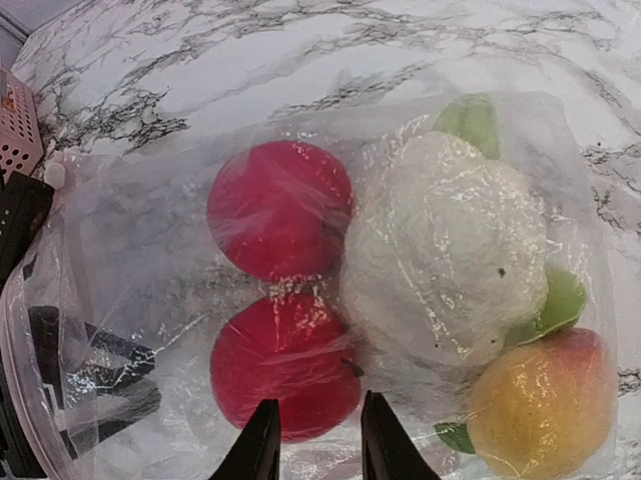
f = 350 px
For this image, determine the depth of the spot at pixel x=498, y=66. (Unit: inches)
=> 8.4 in
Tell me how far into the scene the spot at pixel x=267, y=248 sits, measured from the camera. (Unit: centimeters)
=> 15.8 cm
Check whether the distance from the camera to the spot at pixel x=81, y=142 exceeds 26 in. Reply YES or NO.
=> NO
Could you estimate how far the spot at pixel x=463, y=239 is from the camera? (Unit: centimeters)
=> 12.8 cm
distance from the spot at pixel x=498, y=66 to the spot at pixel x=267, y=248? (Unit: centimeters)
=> 21.8 cm
